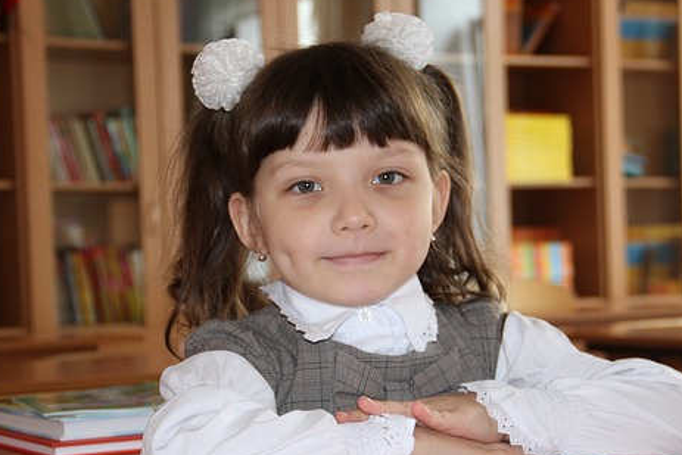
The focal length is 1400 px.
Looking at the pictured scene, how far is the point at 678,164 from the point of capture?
5.53 metres

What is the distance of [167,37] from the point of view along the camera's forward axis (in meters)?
4.51

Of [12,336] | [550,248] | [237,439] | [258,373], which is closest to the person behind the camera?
[237,439]

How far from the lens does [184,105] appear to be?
178 inches

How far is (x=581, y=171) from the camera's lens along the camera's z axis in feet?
17.8

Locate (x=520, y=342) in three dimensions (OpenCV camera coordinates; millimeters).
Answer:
(193, 123, 1504)

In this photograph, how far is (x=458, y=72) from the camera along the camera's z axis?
508 centimetres

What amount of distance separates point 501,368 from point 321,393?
0.76ft

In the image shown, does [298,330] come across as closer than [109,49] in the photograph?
Yes

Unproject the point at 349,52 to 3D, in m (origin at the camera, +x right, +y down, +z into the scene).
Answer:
(0.01, -0.18, 1.45)

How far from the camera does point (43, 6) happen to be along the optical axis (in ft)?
14.3

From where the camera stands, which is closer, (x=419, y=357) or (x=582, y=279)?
(x=419, y=357)

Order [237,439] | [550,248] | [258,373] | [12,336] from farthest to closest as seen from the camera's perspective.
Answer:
1. [550,248]
2. [12,336]
3. [258,373]
4. [237,439]

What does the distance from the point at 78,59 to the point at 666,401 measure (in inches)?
132

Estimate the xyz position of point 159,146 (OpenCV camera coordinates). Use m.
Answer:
(-0.58, -0.26, 4.49)

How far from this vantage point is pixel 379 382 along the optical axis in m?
1.40

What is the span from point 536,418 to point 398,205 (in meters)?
0.25

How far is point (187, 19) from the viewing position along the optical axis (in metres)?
4.57

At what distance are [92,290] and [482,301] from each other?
305cm

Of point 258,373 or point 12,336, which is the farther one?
point 12,336

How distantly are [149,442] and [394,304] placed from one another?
0.35 metres

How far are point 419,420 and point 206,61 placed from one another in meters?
0.47

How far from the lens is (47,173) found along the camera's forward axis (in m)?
4.31
